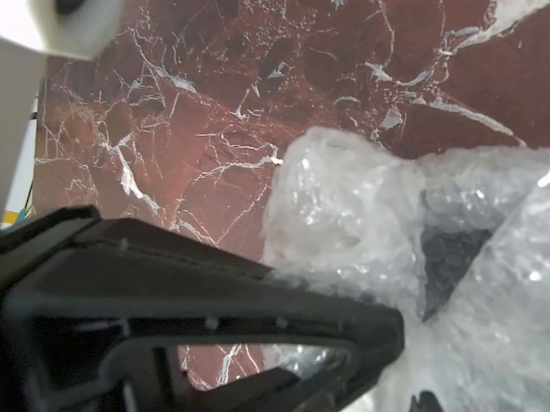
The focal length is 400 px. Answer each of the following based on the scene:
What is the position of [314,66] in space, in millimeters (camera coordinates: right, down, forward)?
(25, -80, 241)

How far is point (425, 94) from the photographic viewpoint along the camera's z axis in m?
0.189

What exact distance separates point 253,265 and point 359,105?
0.139m

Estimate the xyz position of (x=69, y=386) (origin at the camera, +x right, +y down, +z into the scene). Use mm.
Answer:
(-35, 29, 83)

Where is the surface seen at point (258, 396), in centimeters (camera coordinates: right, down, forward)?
(-0.3, 4.7, 11.2)

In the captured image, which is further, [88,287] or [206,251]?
[206,251]

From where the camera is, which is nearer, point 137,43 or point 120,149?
point 137,43

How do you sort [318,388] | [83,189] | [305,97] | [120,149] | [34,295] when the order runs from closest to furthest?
[34,295] < [318,388] < [305,97] < [120,149] < [83,189]

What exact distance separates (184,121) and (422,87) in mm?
207

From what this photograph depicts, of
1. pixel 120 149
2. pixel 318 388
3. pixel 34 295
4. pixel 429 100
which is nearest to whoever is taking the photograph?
pixel 34 295

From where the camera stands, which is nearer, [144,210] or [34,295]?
[34,295]

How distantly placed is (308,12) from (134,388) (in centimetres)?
21.4

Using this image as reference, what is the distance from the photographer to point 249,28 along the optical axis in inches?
11.07

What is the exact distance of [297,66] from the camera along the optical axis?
25.1 cm

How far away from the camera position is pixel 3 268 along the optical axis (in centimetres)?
9.1

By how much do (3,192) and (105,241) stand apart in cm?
2.9

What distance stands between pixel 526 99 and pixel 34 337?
178 millimetres

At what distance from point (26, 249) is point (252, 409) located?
0.205ft

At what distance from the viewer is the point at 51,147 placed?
0.528 meters

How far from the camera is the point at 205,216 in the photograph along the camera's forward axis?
12.83 inches

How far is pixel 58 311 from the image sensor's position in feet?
0.266

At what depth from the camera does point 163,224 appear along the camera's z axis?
1.210 ft

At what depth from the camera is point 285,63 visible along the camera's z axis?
259mm
